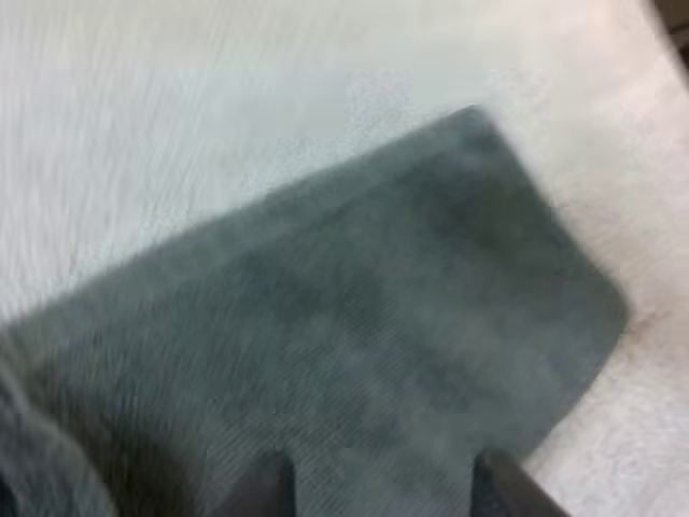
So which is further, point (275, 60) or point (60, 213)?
Point (275, 60)
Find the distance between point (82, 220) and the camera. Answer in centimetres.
Approximately 18.4 cm
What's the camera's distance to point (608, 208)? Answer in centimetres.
Approximately 33.7 cm
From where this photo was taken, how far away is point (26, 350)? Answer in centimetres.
Approximately 16.4 cm
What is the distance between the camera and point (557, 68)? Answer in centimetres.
Approximately 35.8 cm
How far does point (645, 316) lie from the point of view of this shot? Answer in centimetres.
Approximately 32.0 cm
